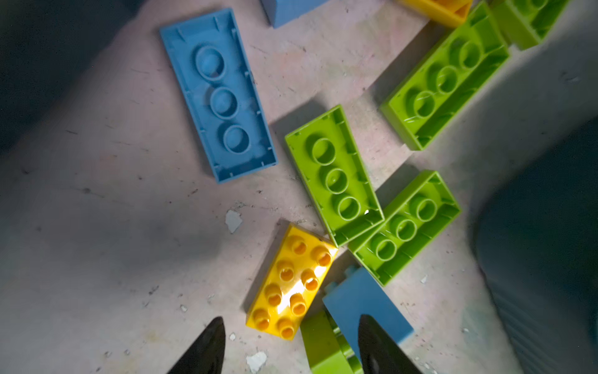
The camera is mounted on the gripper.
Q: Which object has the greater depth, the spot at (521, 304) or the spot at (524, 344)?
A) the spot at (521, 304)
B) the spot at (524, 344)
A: B
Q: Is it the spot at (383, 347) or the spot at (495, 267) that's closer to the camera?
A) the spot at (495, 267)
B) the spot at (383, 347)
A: B
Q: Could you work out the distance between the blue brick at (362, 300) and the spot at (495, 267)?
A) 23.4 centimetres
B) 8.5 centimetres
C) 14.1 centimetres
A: B
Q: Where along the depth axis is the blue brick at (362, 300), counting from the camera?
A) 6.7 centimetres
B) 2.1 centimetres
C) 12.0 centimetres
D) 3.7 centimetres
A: C
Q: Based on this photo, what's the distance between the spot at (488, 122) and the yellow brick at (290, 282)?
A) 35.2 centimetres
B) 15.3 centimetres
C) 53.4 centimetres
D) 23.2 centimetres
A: B
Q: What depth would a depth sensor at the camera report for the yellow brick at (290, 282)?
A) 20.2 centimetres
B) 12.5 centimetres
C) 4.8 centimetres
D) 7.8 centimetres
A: B
